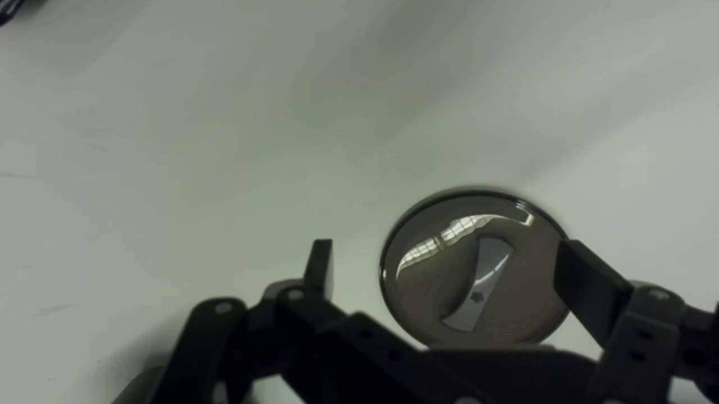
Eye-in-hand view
The range offset of point [54, 273] beyond point [120, 87] is 6.1 cm.
The camera is separated from point [624, 70] by 19.4 cm.
Of point [446, 102] and point [102, 252], the camera is farther from point [102, 252].
From where the picture was taken, point [15, 191] is about 27.9 cm away.
The camera depth at point [61, 218] is 28.2 cm.
